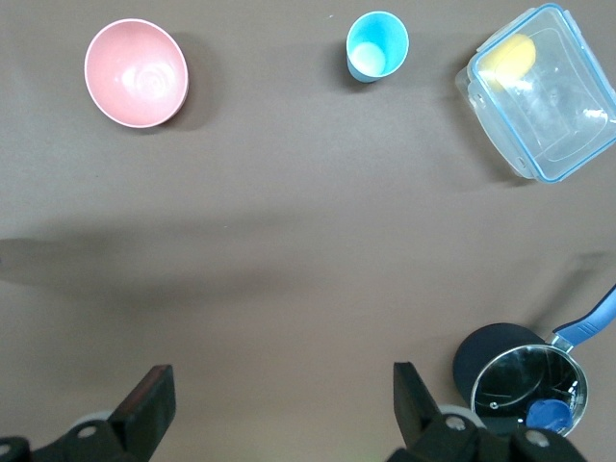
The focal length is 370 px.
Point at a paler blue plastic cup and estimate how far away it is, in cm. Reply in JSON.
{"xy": [377, 38], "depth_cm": 50.9}
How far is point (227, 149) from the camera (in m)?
0.553
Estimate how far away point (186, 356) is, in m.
0.616
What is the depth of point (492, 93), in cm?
46.9
